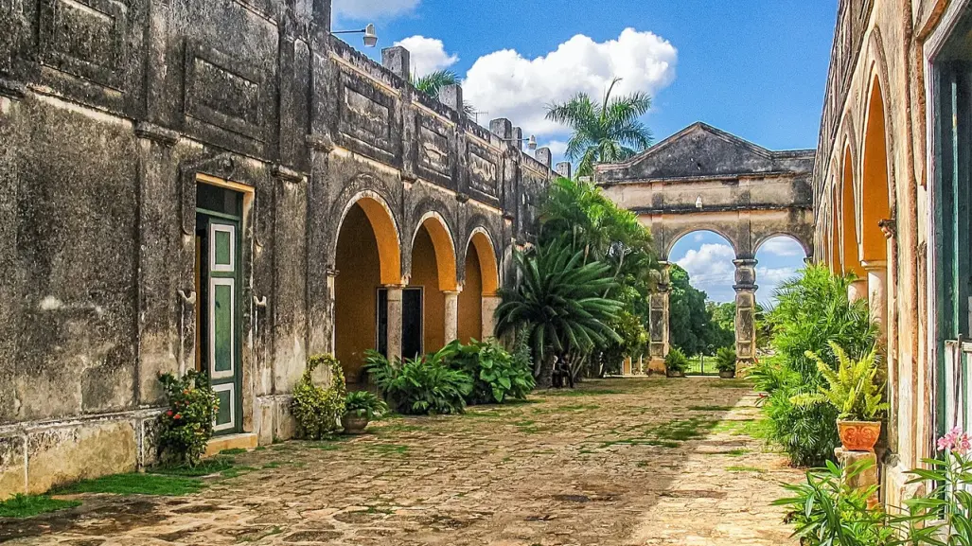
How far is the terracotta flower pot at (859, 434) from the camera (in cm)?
636.7
